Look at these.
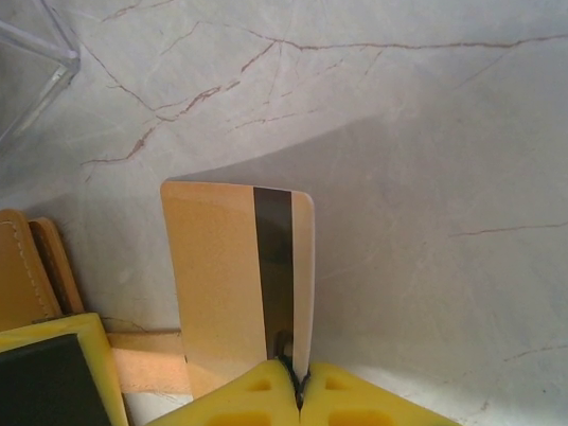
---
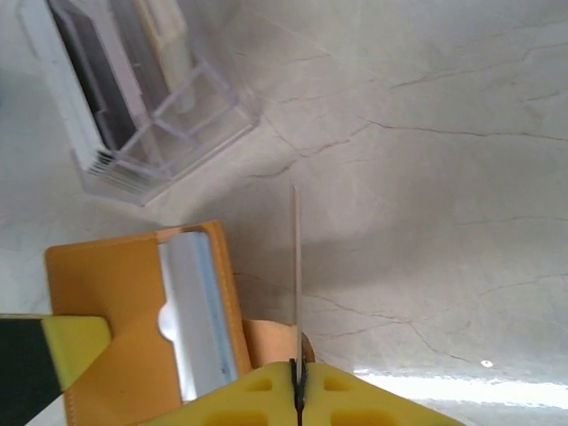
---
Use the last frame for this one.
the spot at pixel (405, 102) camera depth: 0.17 metres.
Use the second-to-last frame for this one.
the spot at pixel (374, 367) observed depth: 0.10 metres.
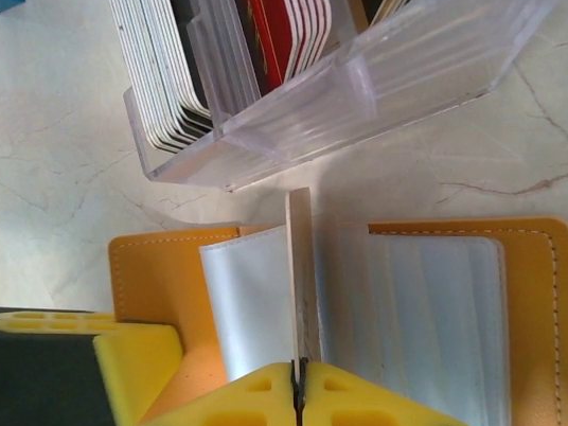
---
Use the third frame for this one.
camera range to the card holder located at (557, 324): 0.10 metres.
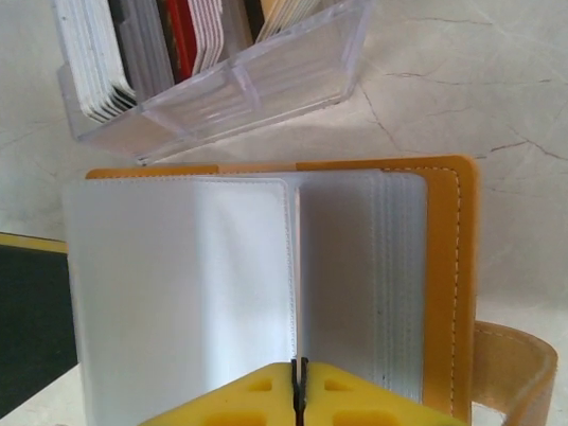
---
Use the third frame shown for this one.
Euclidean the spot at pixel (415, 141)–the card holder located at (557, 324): 0.06 metres.
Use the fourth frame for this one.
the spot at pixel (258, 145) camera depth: 0.16 metres.
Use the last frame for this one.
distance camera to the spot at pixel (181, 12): 0.11 metres.
